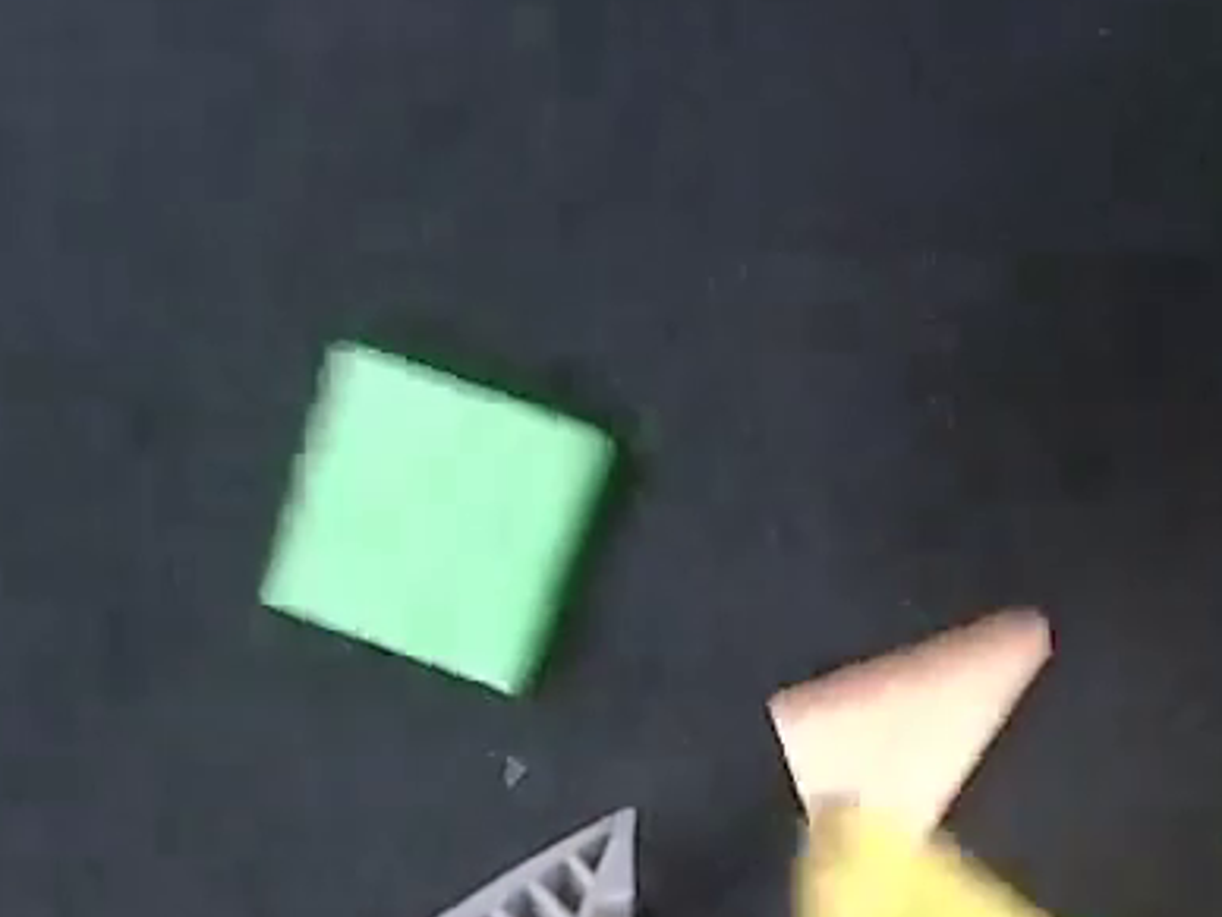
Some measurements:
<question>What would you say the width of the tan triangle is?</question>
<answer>approximately 2.0 centimeters</answer>
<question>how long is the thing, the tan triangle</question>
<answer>approximately 2.9 centimeters</answer>
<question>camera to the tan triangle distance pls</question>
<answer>approximately 17.6 centimeters</answer>
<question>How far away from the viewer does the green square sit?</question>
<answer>approximately 17.0 centimeters</answer>
